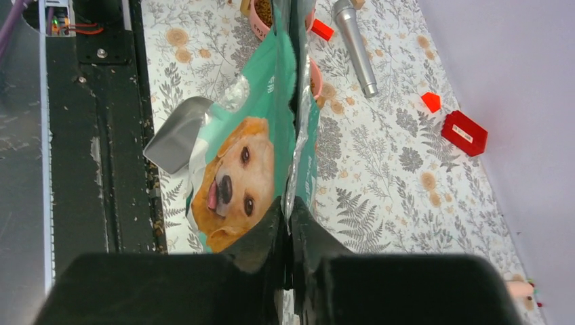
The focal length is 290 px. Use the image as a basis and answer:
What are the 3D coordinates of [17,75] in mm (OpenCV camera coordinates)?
(-400, -133, 426)

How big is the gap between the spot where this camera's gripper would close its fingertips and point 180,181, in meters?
0.354

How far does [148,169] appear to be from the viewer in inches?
17.67

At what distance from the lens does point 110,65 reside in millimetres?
474

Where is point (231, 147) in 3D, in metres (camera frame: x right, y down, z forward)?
(-0.046, -0.014, 0.230)

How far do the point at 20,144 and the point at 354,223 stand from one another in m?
0.527

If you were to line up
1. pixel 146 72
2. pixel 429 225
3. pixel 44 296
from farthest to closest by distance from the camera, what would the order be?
pixel 429 225
pixel 146 72
pixel 44 296

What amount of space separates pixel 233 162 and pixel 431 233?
0.507m

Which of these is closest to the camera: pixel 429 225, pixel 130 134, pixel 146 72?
pixel 130 134

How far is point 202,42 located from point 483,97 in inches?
25.48

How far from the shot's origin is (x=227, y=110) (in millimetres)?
278

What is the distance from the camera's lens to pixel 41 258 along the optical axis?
371 millimetres

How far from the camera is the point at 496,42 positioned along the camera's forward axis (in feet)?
2.136

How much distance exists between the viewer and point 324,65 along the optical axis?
2.060 ft

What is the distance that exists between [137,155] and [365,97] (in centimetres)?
46.1

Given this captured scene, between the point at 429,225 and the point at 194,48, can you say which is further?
the point at 429,225

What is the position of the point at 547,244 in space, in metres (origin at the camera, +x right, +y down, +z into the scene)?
(0.544, 0.167, 0.613)

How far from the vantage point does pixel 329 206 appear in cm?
53.0

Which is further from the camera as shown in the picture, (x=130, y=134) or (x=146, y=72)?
(x=146, y=72)

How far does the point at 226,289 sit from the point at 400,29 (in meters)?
0.856

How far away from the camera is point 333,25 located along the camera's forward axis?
0.675 m

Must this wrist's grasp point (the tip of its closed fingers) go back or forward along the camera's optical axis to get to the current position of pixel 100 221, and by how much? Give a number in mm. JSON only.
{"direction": "forward", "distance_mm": 256}

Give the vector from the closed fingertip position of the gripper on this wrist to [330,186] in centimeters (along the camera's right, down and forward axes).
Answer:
(7.5, 2.0, 39.4)

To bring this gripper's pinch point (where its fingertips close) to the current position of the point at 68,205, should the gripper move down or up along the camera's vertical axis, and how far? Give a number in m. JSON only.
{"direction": "down", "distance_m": 0.036}

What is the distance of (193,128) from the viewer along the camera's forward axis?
0.480 m

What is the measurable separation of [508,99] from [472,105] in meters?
0.081

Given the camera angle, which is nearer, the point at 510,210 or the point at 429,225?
the point at 429,225
